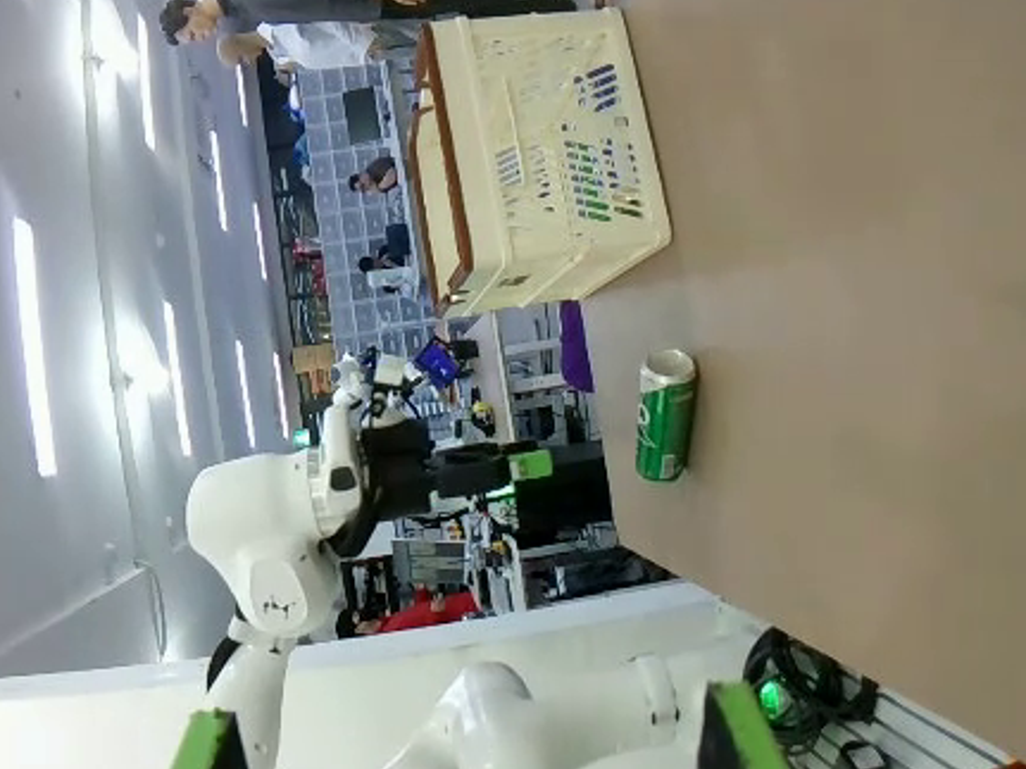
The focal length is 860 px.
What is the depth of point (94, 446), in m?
3.37
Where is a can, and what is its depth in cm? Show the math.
Location: (667, 420)
Edge pixels: (663, 482), (669, 351)
Apparent size = √((669 - 663)² + (482 - 351)²) = 131 px
True size ≈ 13.3 cm
Depth = focal length × true size / apparent size = 860 × 13.3 / 131 = 87.3 cm
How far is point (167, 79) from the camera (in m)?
4.84
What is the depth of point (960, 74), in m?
0.33
